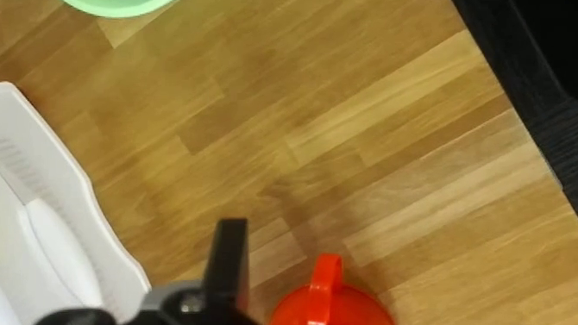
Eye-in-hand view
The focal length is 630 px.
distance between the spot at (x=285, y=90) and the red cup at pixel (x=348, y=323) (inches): 7.4
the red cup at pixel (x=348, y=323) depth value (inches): 18.3
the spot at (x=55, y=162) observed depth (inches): 18.7
